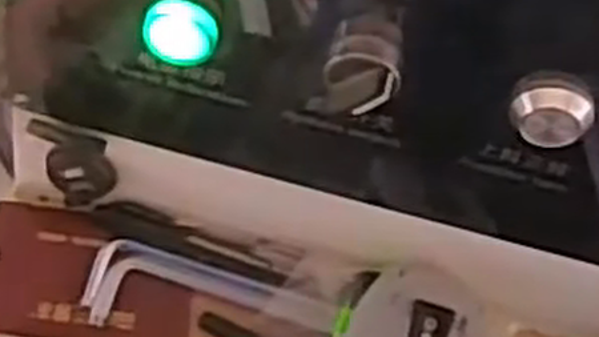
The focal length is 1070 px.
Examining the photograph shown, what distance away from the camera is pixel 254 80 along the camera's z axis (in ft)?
1.46

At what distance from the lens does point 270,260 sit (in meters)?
0.53

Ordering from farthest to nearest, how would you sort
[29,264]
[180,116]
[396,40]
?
[29,264] > [180,116] > [396,40]

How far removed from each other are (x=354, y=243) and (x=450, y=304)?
56mm

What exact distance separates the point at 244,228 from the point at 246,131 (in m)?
0.08

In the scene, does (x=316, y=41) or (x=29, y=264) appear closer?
(x=316, y=41)

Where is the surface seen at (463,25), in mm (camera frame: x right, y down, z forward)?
(62, -54, 407)

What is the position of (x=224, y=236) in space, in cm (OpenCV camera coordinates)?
(-3.8, 3.4, 53.4)

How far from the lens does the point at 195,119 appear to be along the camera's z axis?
469 mm

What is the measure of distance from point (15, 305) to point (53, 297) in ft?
0.06

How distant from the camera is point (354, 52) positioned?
1.349 ft

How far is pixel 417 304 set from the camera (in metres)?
0.49

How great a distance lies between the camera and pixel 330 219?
52.0 centimetres

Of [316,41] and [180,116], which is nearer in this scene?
[316,41]

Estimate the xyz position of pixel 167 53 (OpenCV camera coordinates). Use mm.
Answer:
(-52, -45, 413)

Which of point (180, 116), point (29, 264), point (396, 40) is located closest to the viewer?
point (396, 40)

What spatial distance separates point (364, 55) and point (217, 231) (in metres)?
0.16

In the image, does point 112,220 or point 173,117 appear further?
point 112,220

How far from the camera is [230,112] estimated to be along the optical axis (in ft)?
1.53

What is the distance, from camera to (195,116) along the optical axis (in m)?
0.47

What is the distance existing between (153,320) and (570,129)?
0.726ft

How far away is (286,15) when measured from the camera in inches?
16.47

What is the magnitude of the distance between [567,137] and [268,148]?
134 mm
